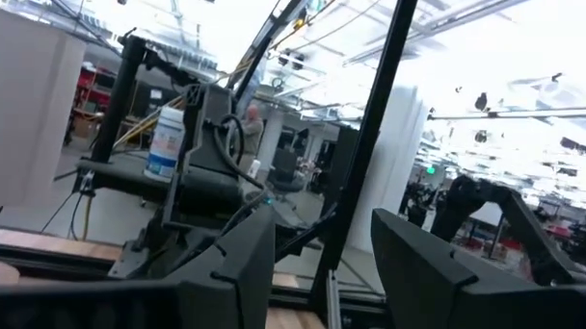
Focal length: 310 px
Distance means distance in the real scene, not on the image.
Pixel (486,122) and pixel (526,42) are 1.75 m apart.
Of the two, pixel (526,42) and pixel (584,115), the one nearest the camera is pixel (526,42).
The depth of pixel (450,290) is 0.06 m.
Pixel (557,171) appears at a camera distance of 4.63 m.
